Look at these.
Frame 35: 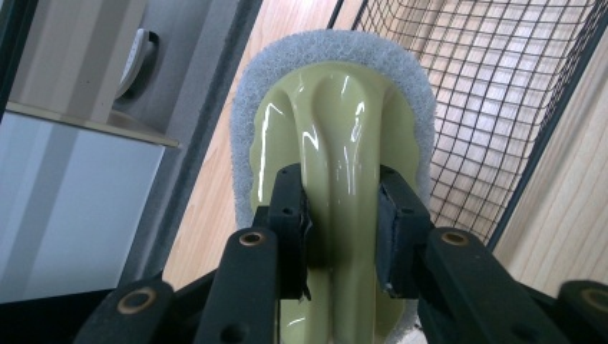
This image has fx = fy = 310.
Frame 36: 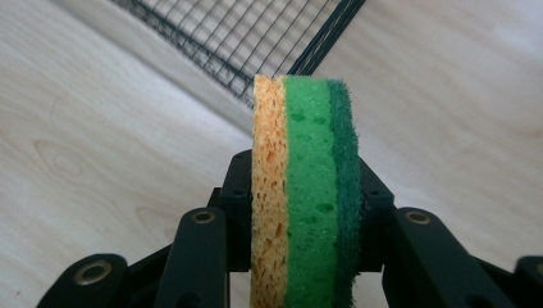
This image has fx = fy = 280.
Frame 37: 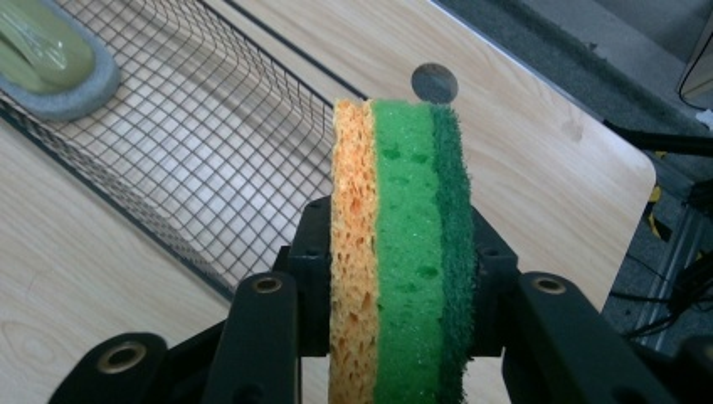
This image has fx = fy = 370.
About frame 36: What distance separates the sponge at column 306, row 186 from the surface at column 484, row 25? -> The straight-line distance between the sponge at column 306, row 186 and the surface at column 484, row 25 is 25.9 cm.
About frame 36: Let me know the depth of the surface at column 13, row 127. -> The distance between the lens and the surface at column 13, row 127 is 21.8 cm.
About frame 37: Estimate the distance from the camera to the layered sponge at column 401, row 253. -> Along the camera's viewing axis, the layered sponge at column 401, row 253 is 7.2 cm out.
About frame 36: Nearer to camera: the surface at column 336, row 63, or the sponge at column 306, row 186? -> Of the surface at column 336, row 63 and the sponge at column 306, row 186, nearest the camera position is the sponge at column 306, row 186.
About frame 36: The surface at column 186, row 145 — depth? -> Measured from the camera, the surface at column 186, row 145 is 21.6 cm away.
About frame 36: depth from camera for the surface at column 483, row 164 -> The z-distance from the camera to the surface at column 483, row 164 is 21.4 cm.
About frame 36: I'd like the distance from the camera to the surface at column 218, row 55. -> The camera depth at the surface at column 218, row 55 is 22.5 cm.
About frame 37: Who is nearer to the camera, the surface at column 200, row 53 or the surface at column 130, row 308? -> Depth-wise, of the surface at column 200, row 53 and the surface at column 130, row 308, the nearer is the surface at column 130, row 308.
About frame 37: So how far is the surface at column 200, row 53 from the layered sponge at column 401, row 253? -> The layered sponge at column 401, row 253 lies at a distance from the surface at column 200, row 53 of about 33.6 cm.
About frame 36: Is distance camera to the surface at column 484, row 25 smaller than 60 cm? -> Yes.
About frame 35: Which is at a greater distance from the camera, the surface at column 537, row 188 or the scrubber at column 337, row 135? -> As for the surface at column 537, row 188 and the scrubber at column 337, row 135, the farther away is the surface at column 537, row 188.
